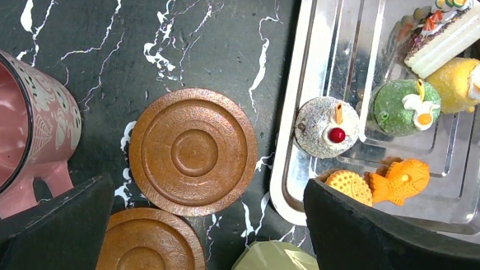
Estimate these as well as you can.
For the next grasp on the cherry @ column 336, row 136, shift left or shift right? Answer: Right
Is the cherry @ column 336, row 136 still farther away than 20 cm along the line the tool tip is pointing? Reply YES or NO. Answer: NO
